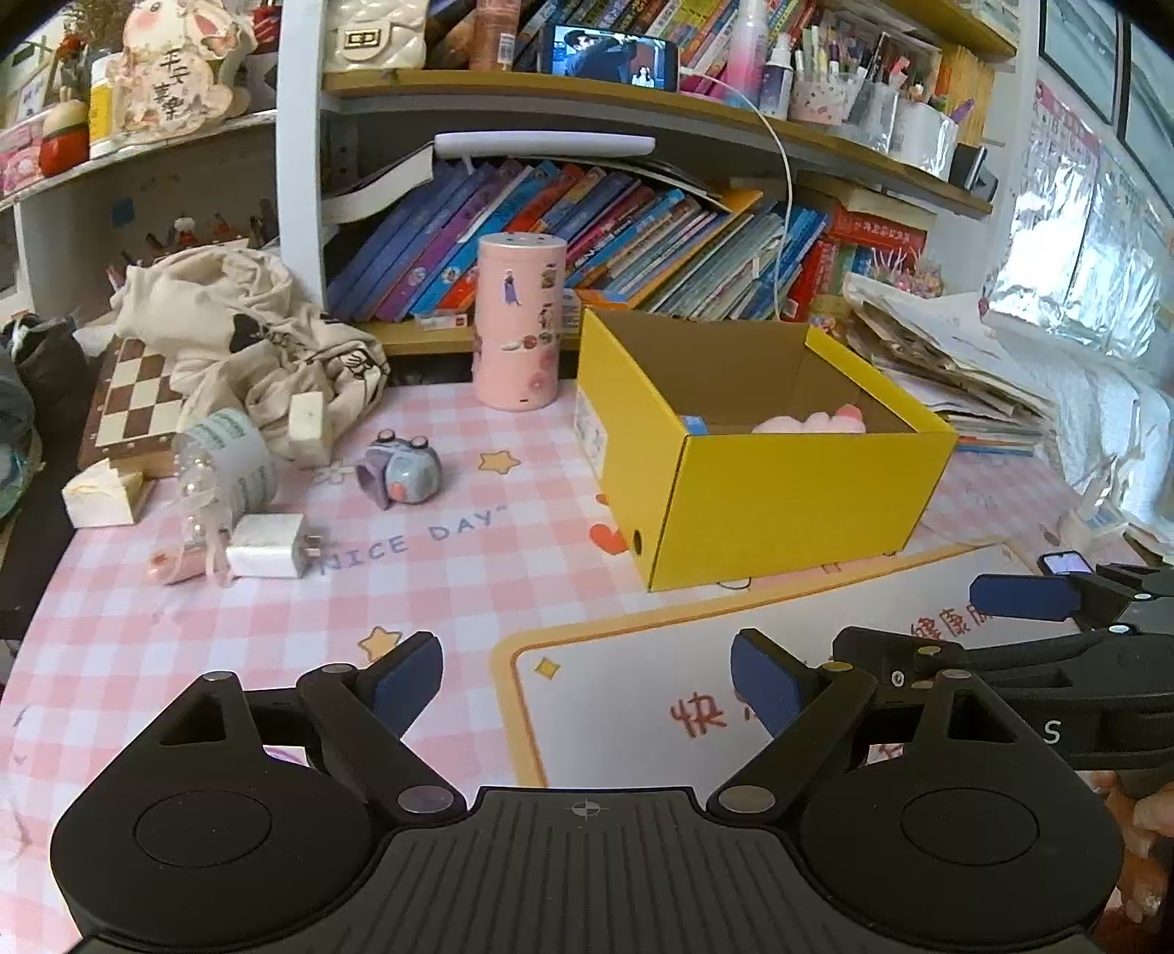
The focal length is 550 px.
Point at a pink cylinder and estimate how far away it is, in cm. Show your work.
Location: (517, 330)
Edge pixels: (474, 319), (563, 324)
Size in the image = √((563 − 474)² + (324 − 319)²) = 89 px
Actual size ≈ 8.4 cm
Depth = focal length × actual size / size in the image = 550 × 8.4 / 89 = 51.9 cm
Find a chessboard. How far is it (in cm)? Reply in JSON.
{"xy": [136, 396], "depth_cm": 36.4}
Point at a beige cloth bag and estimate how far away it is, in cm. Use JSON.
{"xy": [243, 330], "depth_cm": 38.8}
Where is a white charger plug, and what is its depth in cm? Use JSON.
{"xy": [268, 555], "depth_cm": 30.9}
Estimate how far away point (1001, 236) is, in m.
0.599
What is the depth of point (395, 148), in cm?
59.9
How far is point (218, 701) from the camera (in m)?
0.075
